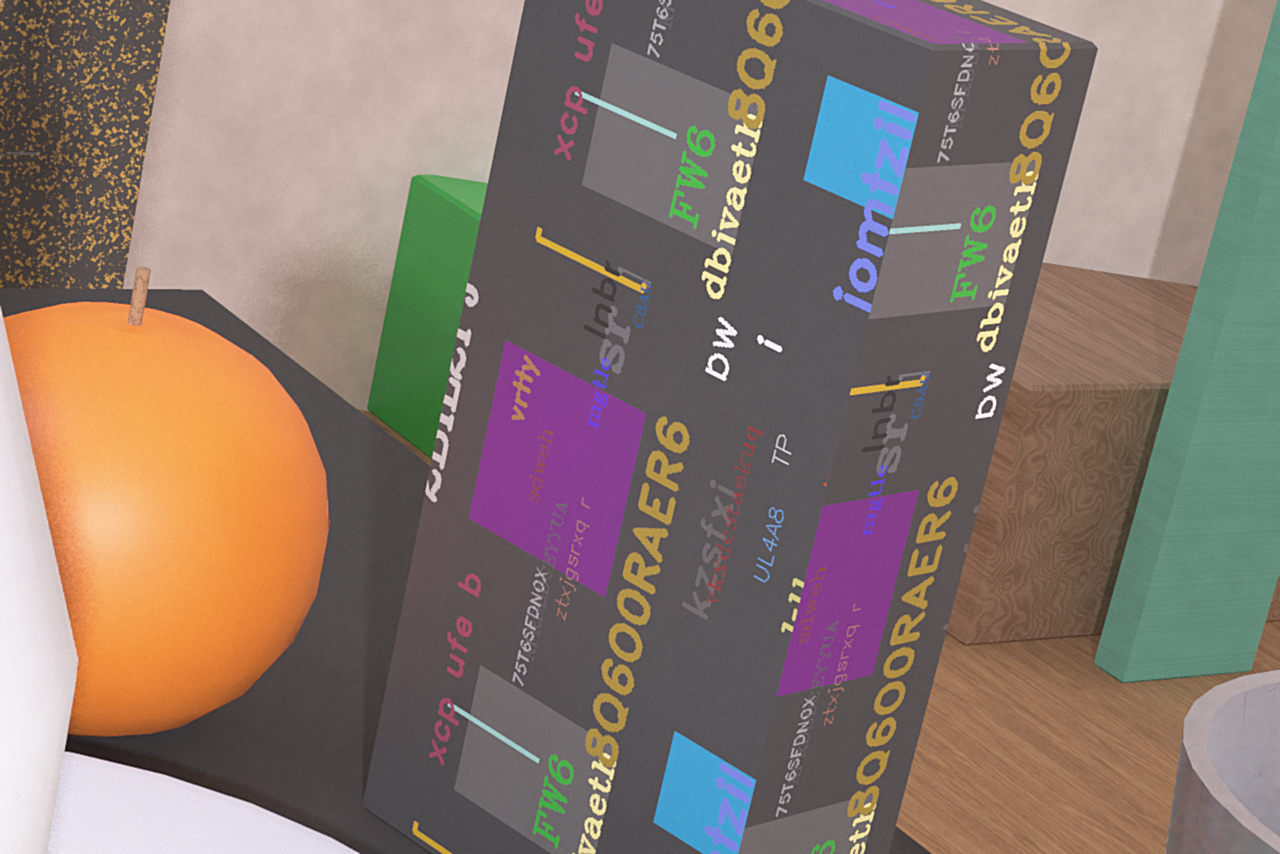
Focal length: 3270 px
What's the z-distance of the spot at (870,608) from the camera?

52.0 centimetres

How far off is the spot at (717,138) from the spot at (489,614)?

9.7 centimetres

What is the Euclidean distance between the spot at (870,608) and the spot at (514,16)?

243.0 centimetres

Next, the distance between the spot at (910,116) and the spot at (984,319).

4.4 centimetres

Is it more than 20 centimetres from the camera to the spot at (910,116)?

yes

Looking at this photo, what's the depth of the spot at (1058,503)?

276.8 centimetres

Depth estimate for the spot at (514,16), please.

291.3 centimetres

